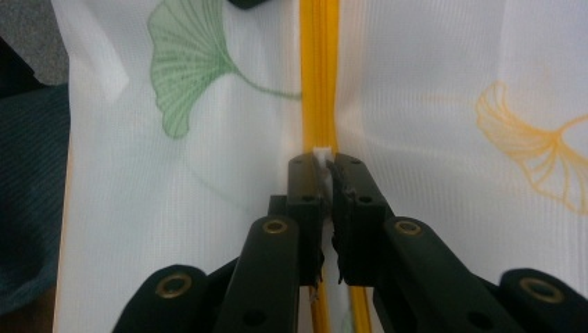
**Question:** closest to cam between the surface at column 241, row 279 and the surface at column 214, row 125?
**Answer:** the surface at column 241, row 279

**Question:** For this image, determine the depth of the surface at column 179, row 29.
**Answer:** 11 cm

**Question:** Looking at this photo, what's the depth of the surface at column 83, row 58?
**Answer:** 11 cm

**Question:** What's the camera depth reading for the surface at column 560, row 164?
**Answer:** 11 cm

**Question:** Estimate how far from the lens the surface at column 476, row 211 is.
**Answer:** 10 cm

